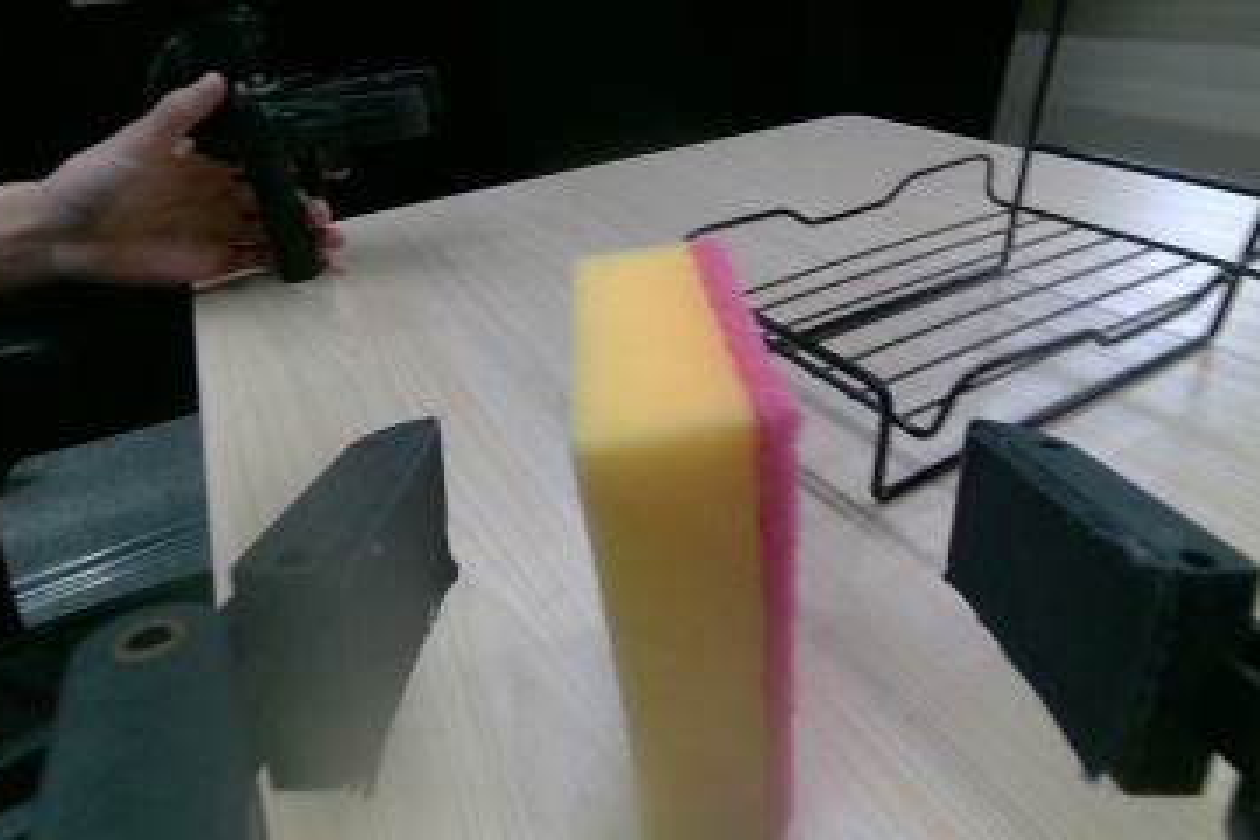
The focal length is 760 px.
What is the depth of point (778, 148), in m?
0.637
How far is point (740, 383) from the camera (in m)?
0.107
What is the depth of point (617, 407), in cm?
10.6
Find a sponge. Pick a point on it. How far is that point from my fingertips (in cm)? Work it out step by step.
Where the fingertips would meet: pixel (692, 463), depth ≈ 11.2 cm
Sponge: pixel (680, 400), depth ≈ 10.5 cm
Forward = object depth - fingertip depth = 10.5 - 11.2 = -0.7 cm
Right of the fingertips ≈ -0.2 cm
Down from the fingertips ≈ -0.9 cm
Distance = √(forward² + right² + down²) = √((-0.7)² + (-0.2)² + (-0.9)²) = 1.2 cm
